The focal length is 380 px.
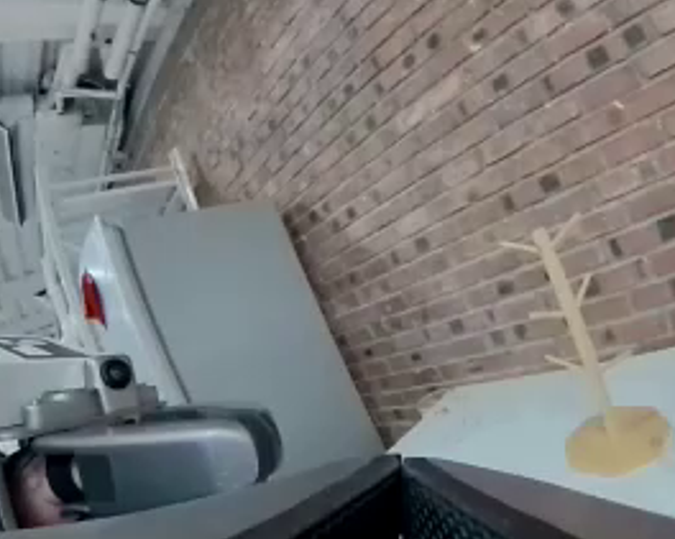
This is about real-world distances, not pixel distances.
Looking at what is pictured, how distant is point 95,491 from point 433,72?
0.94m

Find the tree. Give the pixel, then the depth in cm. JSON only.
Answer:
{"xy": [589, 351], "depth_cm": 44.8}

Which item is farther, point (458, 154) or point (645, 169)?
point (458, 154)

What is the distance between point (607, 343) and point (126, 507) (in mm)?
865

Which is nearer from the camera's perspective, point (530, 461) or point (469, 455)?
point (530, 461)

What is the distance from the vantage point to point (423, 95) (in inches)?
33.91

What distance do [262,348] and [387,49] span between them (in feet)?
2.83

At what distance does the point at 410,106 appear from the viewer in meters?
0.89

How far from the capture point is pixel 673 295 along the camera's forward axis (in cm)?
57.1

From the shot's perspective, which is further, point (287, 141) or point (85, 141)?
point (85, 141)

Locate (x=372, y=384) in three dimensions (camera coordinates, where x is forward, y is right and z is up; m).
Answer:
(1.273, 0.110, -0.389)

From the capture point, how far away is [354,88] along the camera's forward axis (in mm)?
1001

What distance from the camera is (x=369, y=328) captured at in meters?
1.20

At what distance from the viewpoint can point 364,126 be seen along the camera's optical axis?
101.1cm

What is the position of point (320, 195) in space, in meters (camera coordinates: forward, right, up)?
(1.201, -0.054, 0.231)

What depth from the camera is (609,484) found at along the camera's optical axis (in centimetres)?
38.3

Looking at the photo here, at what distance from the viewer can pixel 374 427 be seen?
1.22 meters

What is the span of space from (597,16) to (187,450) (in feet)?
2.84
